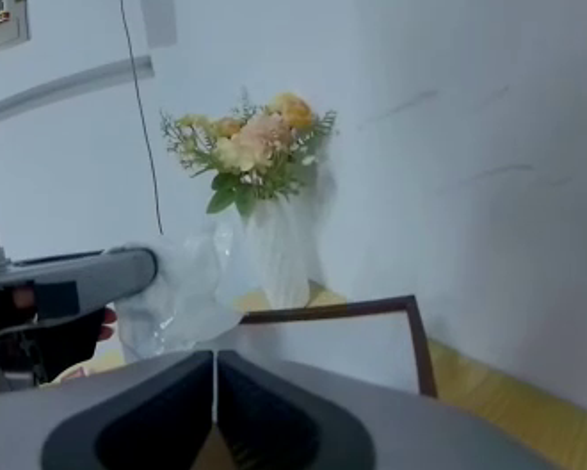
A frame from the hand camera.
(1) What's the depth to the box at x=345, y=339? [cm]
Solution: 20.4
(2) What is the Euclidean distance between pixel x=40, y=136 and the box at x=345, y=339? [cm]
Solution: 98.8
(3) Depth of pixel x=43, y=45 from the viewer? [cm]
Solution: 49.8
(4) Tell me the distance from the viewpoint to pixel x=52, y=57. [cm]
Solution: 52.2
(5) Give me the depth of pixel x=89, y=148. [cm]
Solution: 65.9
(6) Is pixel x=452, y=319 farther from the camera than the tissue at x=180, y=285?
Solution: Yes
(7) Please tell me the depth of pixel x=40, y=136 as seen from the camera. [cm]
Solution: 56.9
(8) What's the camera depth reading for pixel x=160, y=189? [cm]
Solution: 78.6
